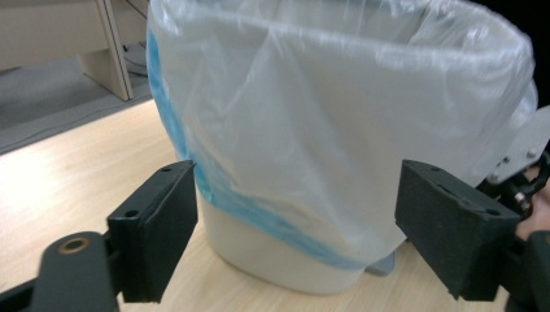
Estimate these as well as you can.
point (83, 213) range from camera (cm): 32.0
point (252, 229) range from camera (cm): 22.8
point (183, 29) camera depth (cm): 13.3
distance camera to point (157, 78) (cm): 17.4
